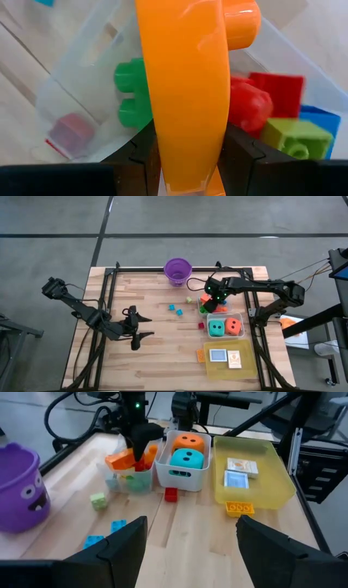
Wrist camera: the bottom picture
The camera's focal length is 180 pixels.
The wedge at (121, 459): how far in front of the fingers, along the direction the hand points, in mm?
about 334 mm

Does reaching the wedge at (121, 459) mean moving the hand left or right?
left

